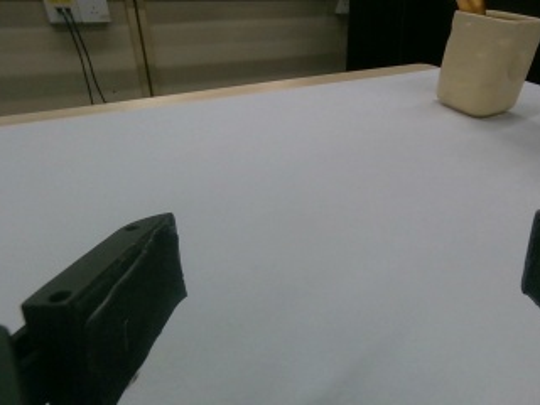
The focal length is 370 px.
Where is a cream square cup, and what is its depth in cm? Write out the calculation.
Position in the image: (493, 43)
Edge pixels: (446, 51), (526, 72)
Apparent size = sqrt((526 - 446)^2 + (72 - 51)^2) = 83 px
Real size: about 9.5 cm
Depth = focal length * real size / apparent size = 370 * 9.5 / 83 = 42.3 cm
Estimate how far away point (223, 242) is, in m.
0.229
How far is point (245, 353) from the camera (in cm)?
16.7
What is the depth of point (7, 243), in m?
0.214
